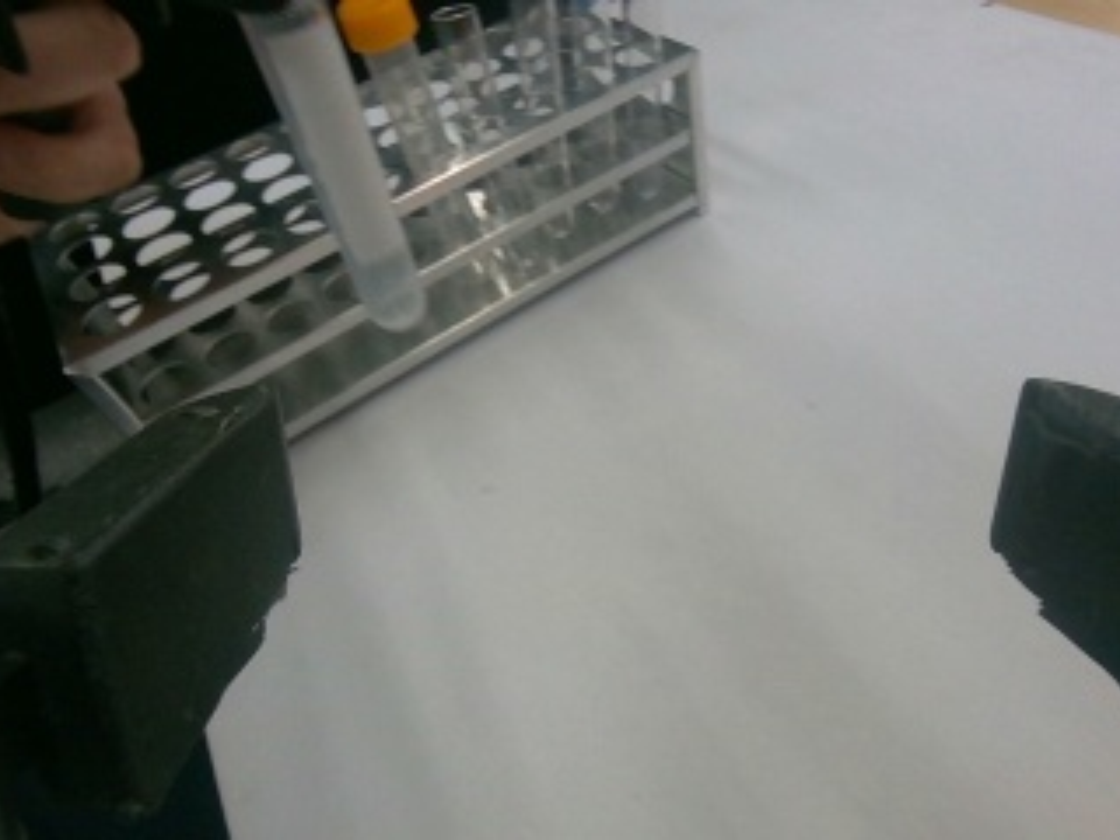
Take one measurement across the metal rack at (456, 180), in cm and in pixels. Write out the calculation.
Physical span ≈ 23.8 cm
Opposite edges: (68, 374), (697, 100)
Span in the image = √((697 − 68)² + (374 − 100)²) = 686 px
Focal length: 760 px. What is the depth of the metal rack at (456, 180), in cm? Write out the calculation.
Depth = focal length × physical span / span in the image = 760 × 23.8 / 686 = 26.4 cm
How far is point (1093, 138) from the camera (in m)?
0.329
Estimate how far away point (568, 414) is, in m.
0.274
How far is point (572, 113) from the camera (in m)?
0.273
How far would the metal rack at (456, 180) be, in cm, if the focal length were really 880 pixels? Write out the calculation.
Depth = focal length × physical span / span in the image = 880 × 23.8 / 686 = 30.5 cm
